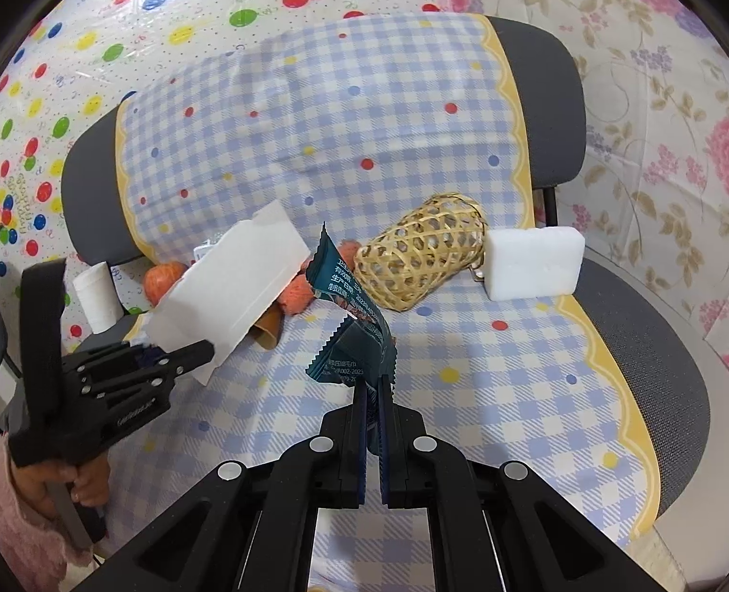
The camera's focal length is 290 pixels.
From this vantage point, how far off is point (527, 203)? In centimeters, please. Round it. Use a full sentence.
Point (527, 203) sits 34 cm from the camera.

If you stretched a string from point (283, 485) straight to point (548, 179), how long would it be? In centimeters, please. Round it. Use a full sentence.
Measured point to point, point (283, 485) and point (548, 179) are 43 cm apart.

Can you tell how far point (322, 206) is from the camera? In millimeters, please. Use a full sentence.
From where the picture was taken, point (322, 206) is about 369 mm away.

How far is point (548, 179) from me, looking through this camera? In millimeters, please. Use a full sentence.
In camera coordinates, point (548, 179) has a depth of 320 mm.

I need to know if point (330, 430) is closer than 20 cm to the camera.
yes

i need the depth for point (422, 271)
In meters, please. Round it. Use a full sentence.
Seen from the camera, point (422, 271) lies at a depth of 0.25 m.

